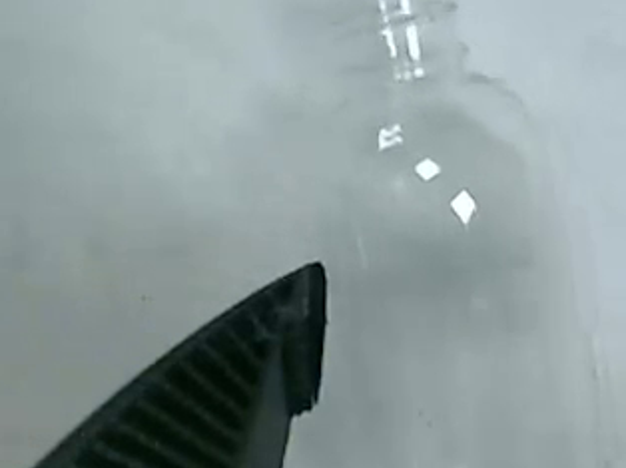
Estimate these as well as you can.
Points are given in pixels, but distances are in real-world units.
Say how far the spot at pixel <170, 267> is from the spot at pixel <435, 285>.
5.3 centimetres
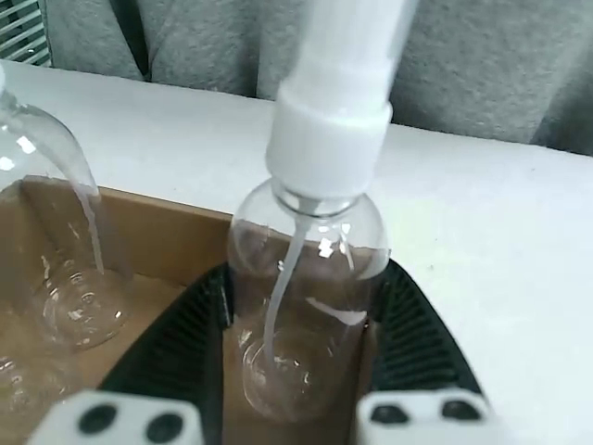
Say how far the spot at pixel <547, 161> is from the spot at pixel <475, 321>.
16.0 centimetres
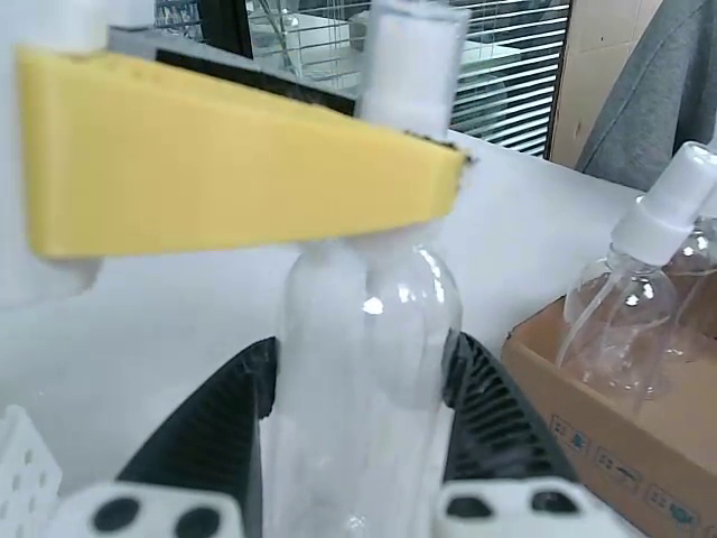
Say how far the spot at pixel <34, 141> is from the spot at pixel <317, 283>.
6.0 centimetres
